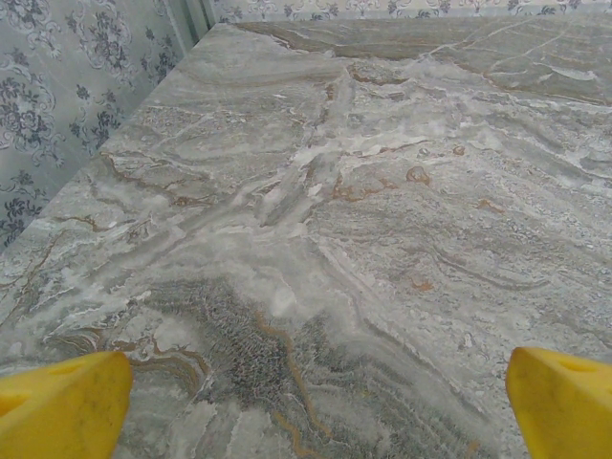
From the camera, how far is pixel x=193, y=284 (m)?
=> Looking through the camera, pixel x=193, y=284 is about 0.192 m away.
Pixel x=436, y=253 — depth (m)?
=> From where the picture was taken, pixel x=436, y=253 is about 0.185 m away.
Find the depth of pixel x=253, y=194. Give it in m.
=> Measured from the camera, pixel x=253, y=194 is 0.229 m away.
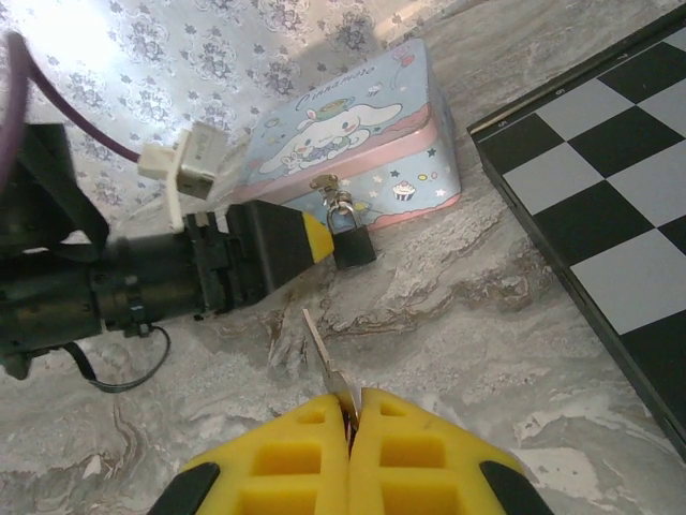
From the camera, how far is pixel x=188, y=223 (m)?
=> Looking through the camera, pixel x=188, y=223 is about 0.246 m away.
Pixel x=105, y=390 — depth (m)?
=> From where the picture was taken, pixel x=105, y=390 is about 0.396 m away.
Find the depth of pixel x=340, y=214. Give it in m.
=> Measured from the camera, pixel x=340, y=214 is 0.323 m away.
